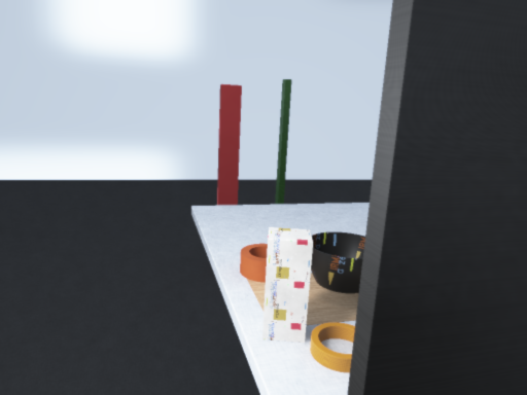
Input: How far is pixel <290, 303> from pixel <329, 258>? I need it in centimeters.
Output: 19.5 centimetres
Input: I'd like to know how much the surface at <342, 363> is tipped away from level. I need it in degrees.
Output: 89 degrees
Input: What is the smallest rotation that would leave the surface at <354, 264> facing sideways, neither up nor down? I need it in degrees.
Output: 5 degrees
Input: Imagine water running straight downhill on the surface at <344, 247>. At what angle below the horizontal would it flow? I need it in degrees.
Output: 77 degrees
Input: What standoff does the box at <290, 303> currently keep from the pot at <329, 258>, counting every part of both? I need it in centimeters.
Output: 12.8 centimetres
